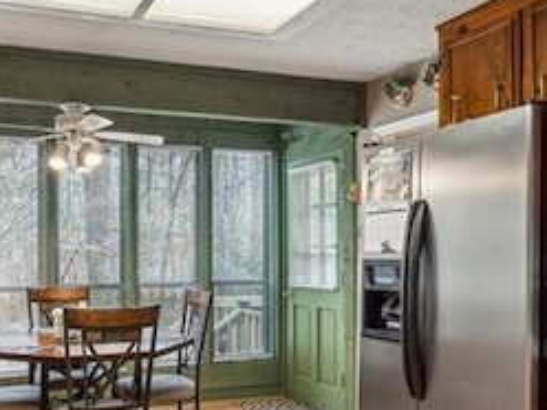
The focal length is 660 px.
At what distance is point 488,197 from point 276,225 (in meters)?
3.38

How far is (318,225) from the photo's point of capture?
5.54 meters

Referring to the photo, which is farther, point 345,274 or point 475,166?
point 345,274

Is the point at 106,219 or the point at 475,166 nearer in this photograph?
the point at 475,166

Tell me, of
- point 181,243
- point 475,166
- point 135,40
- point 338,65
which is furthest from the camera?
point 181,243

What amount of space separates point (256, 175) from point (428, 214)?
318 cm

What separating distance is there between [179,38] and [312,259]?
8.04ft

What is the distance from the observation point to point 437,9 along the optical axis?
11.6ft

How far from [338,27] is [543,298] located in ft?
6.09

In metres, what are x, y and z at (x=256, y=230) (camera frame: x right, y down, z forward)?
(-0.18, 0.24, 5.95)

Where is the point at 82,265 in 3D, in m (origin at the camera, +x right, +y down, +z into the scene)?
(-1.54, 0.49, 5.13)

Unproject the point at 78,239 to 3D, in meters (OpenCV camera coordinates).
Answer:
(-1.57, 0.27, 5.12)

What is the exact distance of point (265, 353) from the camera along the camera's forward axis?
19.3ft

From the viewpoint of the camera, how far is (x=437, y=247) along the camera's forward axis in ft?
9.49

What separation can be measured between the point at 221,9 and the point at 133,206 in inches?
95.8

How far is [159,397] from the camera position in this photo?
3580 mm

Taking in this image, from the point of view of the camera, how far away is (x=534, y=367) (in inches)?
98.3

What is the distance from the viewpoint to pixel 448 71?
3.67m

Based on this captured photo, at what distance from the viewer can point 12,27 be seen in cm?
344

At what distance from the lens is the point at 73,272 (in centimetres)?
509

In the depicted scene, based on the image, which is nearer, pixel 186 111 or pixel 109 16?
pixel 109 16

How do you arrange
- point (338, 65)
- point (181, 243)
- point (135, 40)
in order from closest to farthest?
point (135, 40) < point (338, 65) < point (181, 243)

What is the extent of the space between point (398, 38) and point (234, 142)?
218cm
